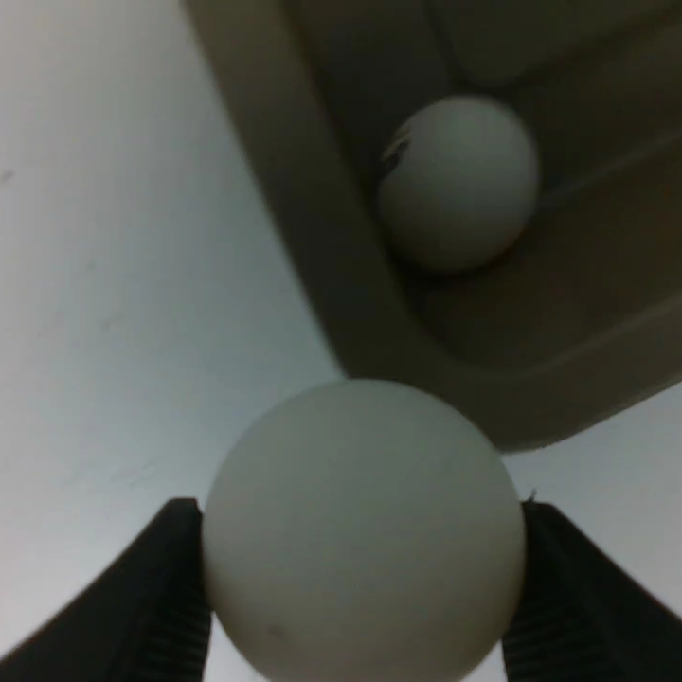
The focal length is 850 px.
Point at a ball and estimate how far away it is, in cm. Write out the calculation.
Location: (364, 536)
Endpoints: (202, 531), (524, 531)
Span in the image = 524 - 202 = 322 px
Real span: about 3.9 cm
Depth = focal length * real span / span in the image = 850 * 3.9 / 322 = 10.3 cm
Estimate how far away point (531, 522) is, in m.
0.109
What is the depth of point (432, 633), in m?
0.096
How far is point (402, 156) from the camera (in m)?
0.218
